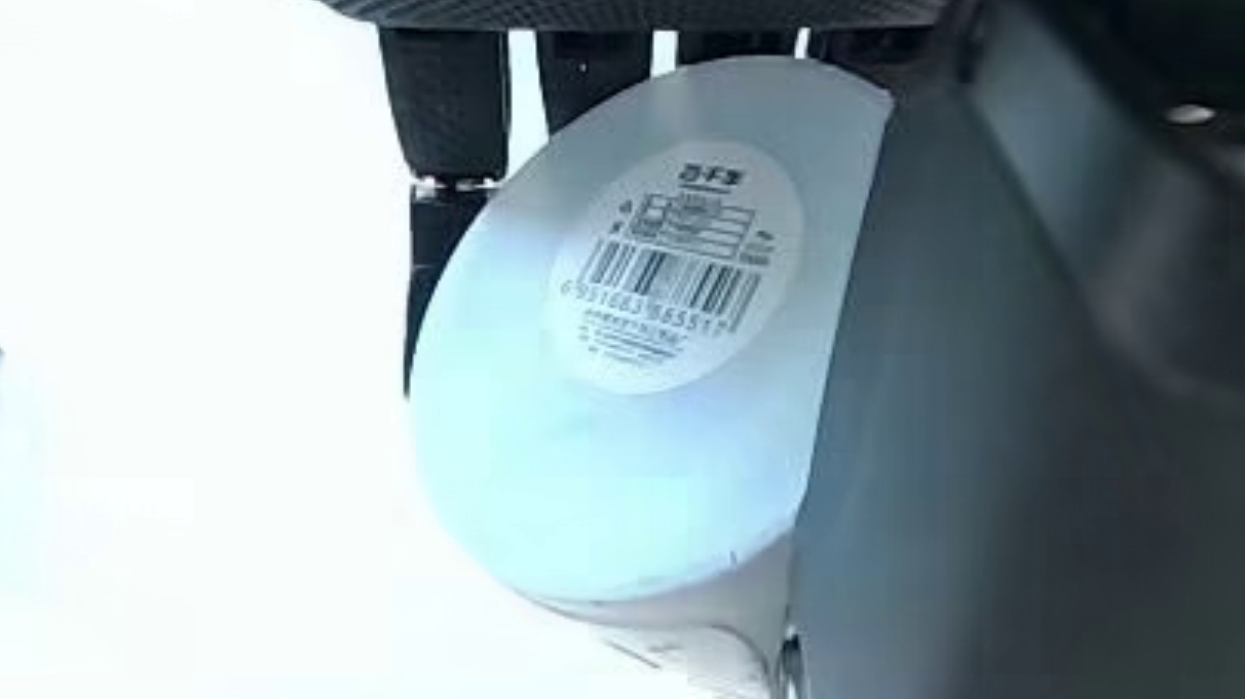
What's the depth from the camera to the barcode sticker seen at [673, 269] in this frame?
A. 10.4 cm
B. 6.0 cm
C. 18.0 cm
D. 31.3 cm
A.
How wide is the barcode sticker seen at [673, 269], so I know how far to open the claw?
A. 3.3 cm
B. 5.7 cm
A.
